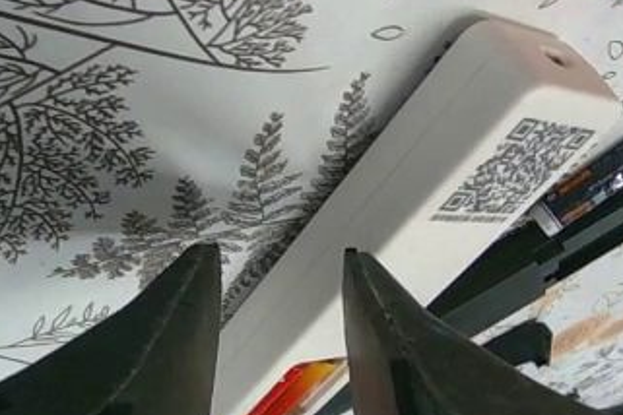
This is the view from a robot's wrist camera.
Query: How far do the arm's fingertips sit from the battery seen at (581, 192)?
Result: Distance is 105 millimetres.
